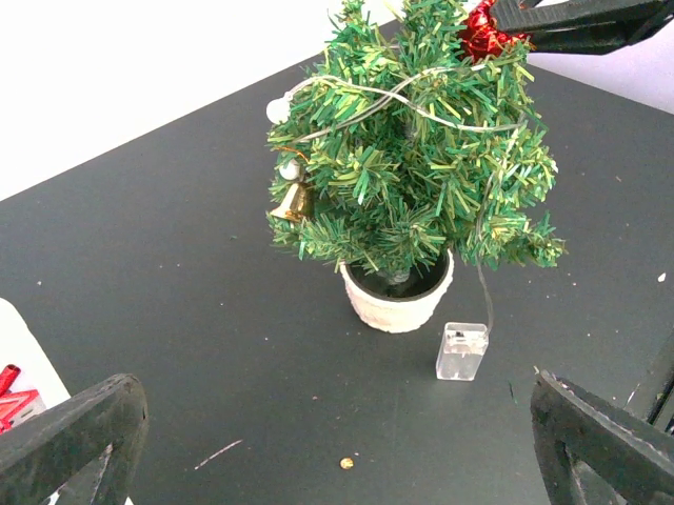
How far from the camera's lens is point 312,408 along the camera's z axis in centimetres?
36.4

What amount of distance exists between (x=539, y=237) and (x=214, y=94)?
616 millimetres

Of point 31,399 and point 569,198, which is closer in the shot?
point 31,399

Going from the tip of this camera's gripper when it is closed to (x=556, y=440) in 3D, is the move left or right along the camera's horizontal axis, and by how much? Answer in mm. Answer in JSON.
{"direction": "right", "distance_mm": 44}

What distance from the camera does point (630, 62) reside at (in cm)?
69.8

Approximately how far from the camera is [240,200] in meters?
0.539

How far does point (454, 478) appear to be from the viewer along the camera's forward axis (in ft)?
1.064

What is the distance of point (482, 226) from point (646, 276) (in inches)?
12.44

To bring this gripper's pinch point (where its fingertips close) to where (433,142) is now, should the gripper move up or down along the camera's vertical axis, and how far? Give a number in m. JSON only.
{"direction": "up", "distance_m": 0.094}

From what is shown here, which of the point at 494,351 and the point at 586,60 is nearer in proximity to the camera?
the point at 494,351

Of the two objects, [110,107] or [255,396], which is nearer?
[255,396]

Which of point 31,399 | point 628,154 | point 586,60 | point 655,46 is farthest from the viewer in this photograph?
point 586,60

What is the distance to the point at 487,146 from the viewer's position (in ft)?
0.703

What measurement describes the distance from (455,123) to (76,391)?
1.310 feet

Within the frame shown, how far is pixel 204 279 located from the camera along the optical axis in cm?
46.0

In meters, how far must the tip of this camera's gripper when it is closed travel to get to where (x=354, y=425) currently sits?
0.281

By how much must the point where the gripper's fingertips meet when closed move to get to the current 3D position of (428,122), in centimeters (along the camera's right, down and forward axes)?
(4.5, -10.1, 11.5)

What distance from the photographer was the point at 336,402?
367 mm

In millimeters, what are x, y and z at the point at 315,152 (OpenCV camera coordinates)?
(-14, -64, 256)

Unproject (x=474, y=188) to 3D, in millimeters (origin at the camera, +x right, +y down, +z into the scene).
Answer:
(74, -37, 226)

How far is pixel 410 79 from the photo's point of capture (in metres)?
0.221

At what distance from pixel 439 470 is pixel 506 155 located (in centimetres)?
25.1

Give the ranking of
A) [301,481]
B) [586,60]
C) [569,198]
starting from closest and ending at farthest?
1. [301,481]
2. [569,198]
3. [586,60]

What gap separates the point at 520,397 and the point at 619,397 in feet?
0.287

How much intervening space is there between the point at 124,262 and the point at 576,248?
0.523 m

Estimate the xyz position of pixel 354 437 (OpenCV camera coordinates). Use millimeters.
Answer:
(14, 153, 347)

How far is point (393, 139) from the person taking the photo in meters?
0.265
